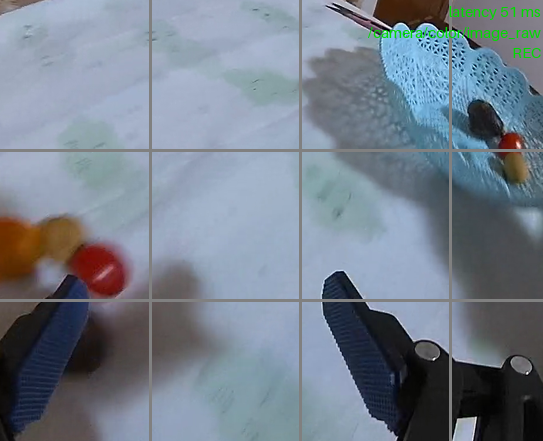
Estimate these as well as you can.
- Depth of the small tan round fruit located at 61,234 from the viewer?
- around 16.4 centimetres
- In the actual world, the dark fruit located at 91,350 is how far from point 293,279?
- around 11.3 centimetres
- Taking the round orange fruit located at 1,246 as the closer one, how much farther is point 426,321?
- around 5.0 centimetres
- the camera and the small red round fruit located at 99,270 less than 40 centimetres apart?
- yes
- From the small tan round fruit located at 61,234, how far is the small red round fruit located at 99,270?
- around 3.0 centimetres
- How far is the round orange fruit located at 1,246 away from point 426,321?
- around 23.8 centimetres
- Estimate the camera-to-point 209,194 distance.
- around 21.9 centimetres
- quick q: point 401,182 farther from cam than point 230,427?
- yes
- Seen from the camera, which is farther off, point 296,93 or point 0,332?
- point 296,93
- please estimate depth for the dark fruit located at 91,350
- around 15.5 centimetres
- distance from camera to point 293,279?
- around 19.8 centimetres
